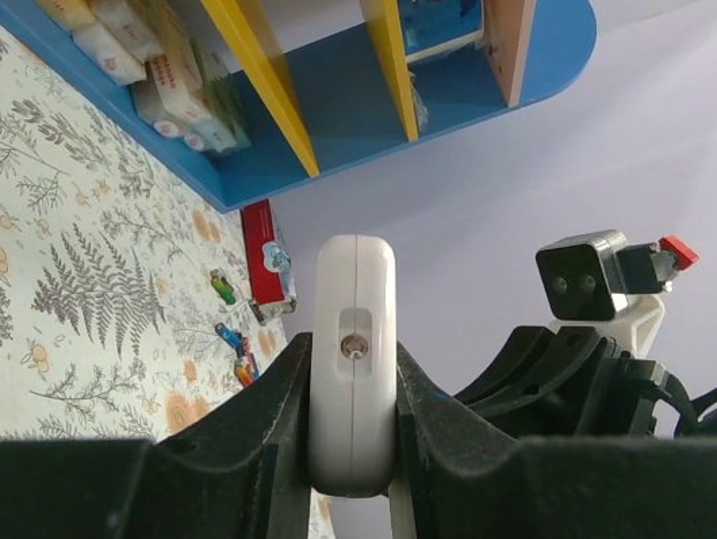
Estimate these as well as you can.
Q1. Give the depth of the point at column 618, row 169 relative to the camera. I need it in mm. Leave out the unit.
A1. 846

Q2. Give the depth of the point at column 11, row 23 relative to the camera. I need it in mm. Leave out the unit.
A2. 371

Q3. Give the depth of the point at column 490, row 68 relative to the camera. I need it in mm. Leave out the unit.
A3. 679

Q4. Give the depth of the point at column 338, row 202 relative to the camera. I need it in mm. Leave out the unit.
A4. 923

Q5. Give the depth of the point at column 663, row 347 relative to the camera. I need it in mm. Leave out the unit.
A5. 762

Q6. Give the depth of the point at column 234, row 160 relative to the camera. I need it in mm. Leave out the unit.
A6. 721

